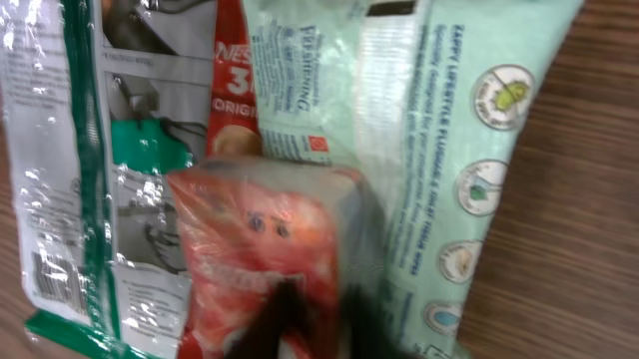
Prompt: Which is the far one, the spot at x=26, y=314 or the spot at x=183, y=208?
A. the spot at x=183, y=208
B. the spot at x=26, y=314
Response: B

Prompt: Which is the far one, the spot at x=258, y=84 or the spot at x=484, y=115?
A. the spot at x=484, y=115
B. the spot at x=258, y=84
Response: B

Prompt: Which is the far one, the spot at x=319, y=17 or the spot at x=592, y=339?
A. the spot at x=319, y=17
B. the spot at x=592, y=339
Response: B

Prompt: What depth does the camera see the spot at x=252, y=204 at?
A. 14 centimeters
B. 7 centimeters
Response: B

Prompt: Determine the distance from the spot at x=26, y=314 to the spot at x=258, y=84.
A. 26 centimeters
B. 15 centimeters
Response: A

Prompt: Estimate, in the real 3D scene, the distance from the spot at x=319, y=17 to the spot at x=484, y=115.
A. 9 centimeters
B. 18 centimeters
C. 36 centimeters
D. 4 centimeters
Response: D

